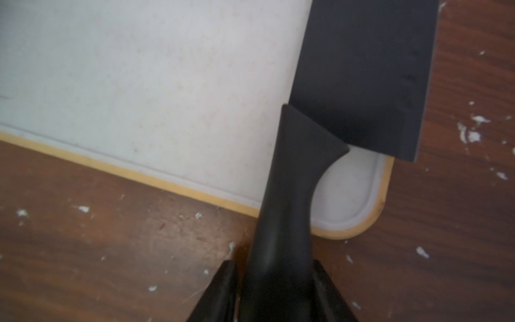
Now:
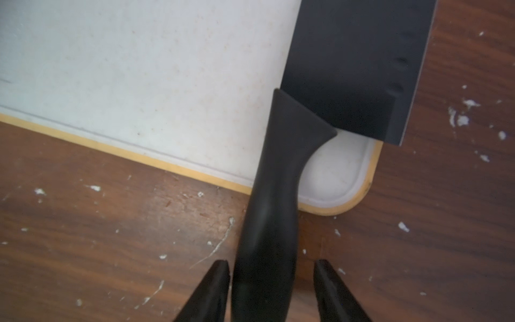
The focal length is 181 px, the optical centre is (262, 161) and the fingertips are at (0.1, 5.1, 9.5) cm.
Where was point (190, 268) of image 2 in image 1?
[183, 302]
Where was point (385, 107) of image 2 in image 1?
[395, 122]
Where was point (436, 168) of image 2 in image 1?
[452, 186]
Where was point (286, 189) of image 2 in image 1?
[298, 208]
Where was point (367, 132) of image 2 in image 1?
[380, 148]
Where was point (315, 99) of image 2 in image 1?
[323, 116]
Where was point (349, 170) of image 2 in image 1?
[360, 189]
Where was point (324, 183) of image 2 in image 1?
[333, 203]
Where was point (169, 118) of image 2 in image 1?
[169, 134]
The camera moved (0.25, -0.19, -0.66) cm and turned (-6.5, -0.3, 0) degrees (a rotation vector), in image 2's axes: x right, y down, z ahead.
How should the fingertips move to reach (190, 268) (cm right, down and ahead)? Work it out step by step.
In image 1: (183, 302)
Lens distortion: small
Corrected for the turn = (183, 302) rotated by (6.5, 0.3, 0) degrees = (190, 271)
Parallax in y = 271 - 268 = 3 px, too small to triangulate
Depth by eye ≈ 11.1 cm
Right of the camera ≈ -4.4 cm
Down from the camera ≈ 6.1 cm
Offset = (right, down, depth) - fingertips = (-4.4, 6.1, 11.1) - (0.1, 5.1, 9.5) = (-4.5, 1.0, 1.6) cm
Would the fingertips close on that exact spot? maybe
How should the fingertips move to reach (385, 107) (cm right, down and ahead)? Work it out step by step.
In image 1: (395, 122)
Lens distortion: small
Corrected for the turn = (395, 122) rotated by (6.5, 0.3, 0) degrees = (401, 100)
Parallax in x = 401 - 385 = 16 px
Pixels from centre = 401 - 262 = 139 px
Depth = (focal length × move right - pixels from centre × move ahead) / parallax = (181 × 0.25 - 139 × (-0.66)) / 16 = (45.25 - (-91.74)) / 16 = 136.99 / 16 = 8.6 cm
Right of the camera ≈ 5.8 cm
Down from the camera ≈ -2.4 cm
Offset = (right, down, depth) - fingertips = (5.8, -2.4, 8.6) - (0.1, 5.1, 9.5) = (5.7, -7.5, -0.9) cm
Would the fingertips close on that exact spot? no
